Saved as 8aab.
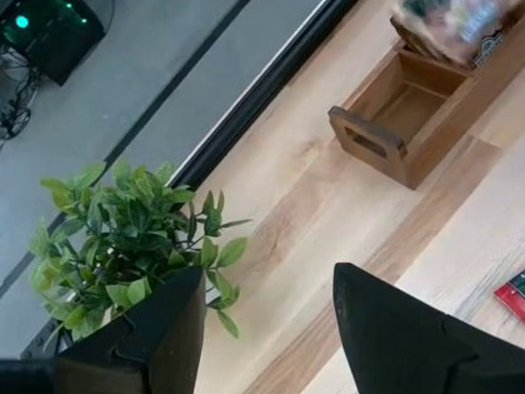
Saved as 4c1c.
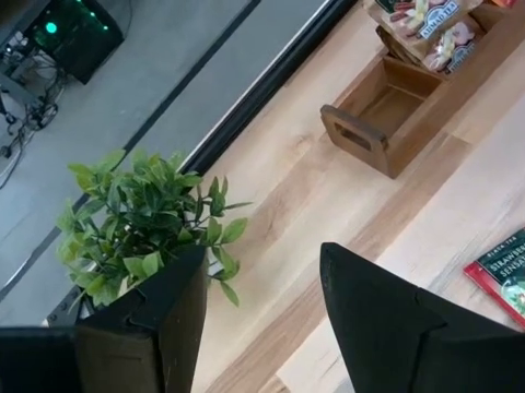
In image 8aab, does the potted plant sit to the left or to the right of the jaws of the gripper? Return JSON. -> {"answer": "left"}
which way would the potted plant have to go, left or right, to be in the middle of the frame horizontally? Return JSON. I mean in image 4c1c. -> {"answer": "right"}
